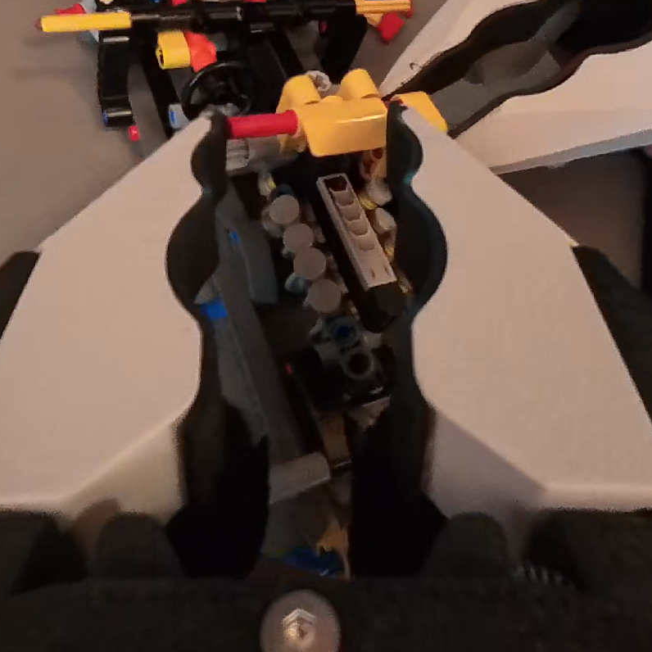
larger camera distance the point at (49, 475) or the point at (336, 530) ... point at (336, 530)
camera-to-point at (94, 166) distance (mm) ... 198
the point at (580, 488) z distance from camera (mm) ... 70
viewer distance to the point at (111, 280) (mm) ... 88
measured distance the point at (111, 280) to the point at (336, 530) (mm) ... 107
the point at (49, 475) → the point at (580, 488) length (mm) ... 52
